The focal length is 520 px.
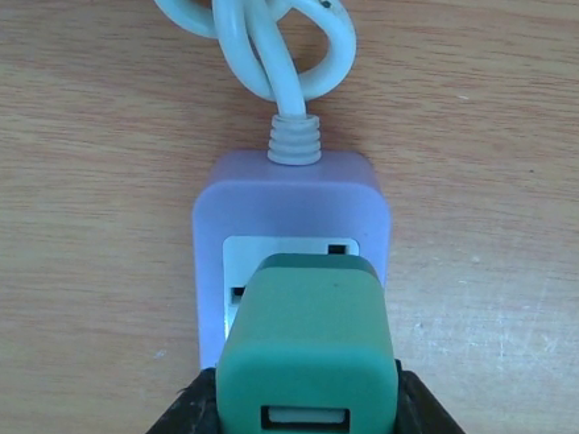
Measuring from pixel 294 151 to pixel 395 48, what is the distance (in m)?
0.041

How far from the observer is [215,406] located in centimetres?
8.3

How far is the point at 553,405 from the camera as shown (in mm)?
180

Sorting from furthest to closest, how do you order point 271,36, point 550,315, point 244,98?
point 550,315 → point 244,98 → point 271,36

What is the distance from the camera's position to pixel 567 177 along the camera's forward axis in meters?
0.151

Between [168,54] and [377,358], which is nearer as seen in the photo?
[377,358]

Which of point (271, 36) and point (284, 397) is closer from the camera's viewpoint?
point (284, 397)

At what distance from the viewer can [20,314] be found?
172 mm

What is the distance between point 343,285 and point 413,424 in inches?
1.14

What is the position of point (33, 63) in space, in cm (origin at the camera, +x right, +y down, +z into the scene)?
(-7.1, -4.2, 14.4)

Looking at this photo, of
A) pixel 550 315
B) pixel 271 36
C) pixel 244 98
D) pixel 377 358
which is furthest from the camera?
pixel 550 315

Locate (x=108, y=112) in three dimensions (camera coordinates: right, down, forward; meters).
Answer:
(-0.051, -0.030, 0.148)

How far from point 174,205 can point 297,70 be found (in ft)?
0.178

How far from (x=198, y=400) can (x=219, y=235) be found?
0.176ft

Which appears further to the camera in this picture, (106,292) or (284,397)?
(106,292)

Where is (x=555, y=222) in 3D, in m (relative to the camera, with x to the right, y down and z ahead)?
(0.082, 0.002, 0.156)

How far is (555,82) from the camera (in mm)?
142

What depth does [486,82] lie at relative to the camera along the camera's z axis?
0.143 m

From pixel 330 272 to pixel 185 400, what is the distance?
36mm

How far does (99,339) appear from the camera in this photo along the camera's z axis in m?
0.174

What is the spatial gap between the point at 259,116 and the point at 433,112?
5.0 cm

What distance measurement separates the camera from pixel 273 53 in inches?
4.94

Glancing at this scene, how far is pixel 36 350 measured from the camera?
176mm
